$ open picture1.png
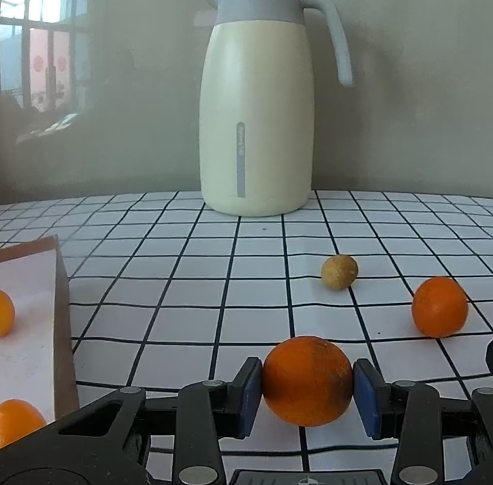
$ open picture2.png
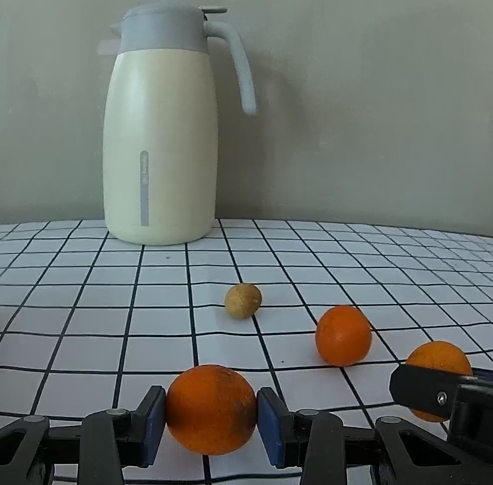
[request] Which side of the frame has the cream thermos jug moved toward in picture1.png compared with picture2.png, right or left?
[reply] Right.
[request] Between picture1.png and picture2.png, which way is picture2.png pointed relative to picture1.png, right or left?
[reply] Right.
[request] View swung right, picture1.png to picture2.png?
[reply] Yes.
